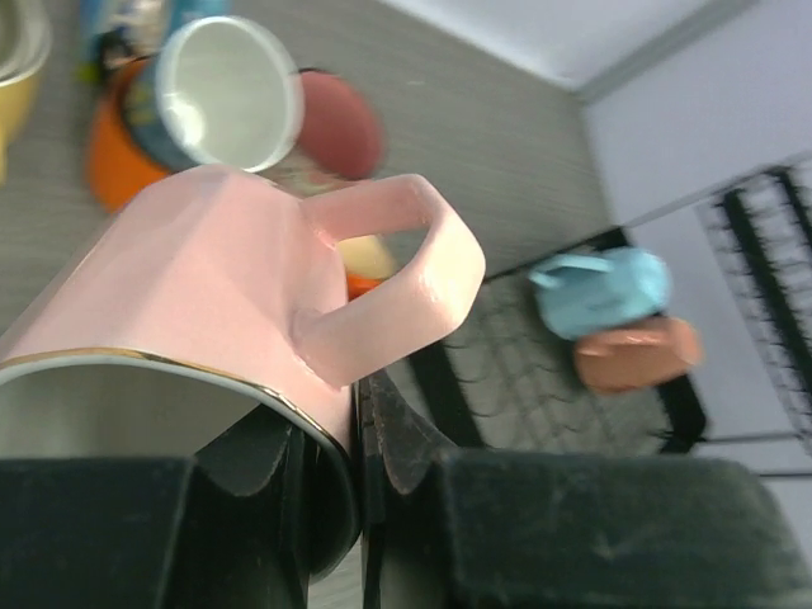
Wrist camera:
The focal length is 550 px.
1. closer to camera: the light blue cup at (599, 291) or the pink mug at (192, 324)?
the pink mug
